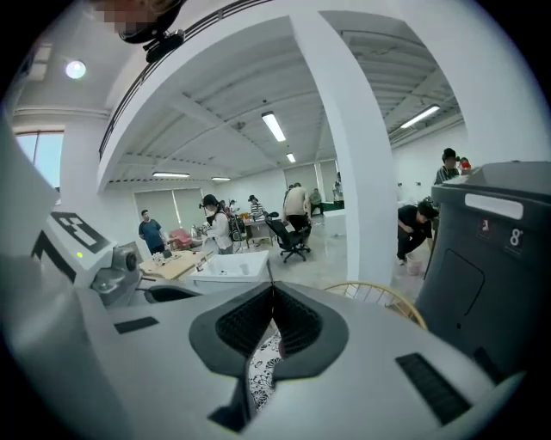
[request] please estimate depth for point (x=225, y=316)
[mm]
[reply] about 59 millimeters
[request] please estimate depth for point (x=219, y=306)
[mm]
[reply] about 65 millimeters
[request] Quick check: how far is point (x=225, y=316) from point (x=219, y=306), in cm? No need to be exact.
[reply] about 1 centimeter
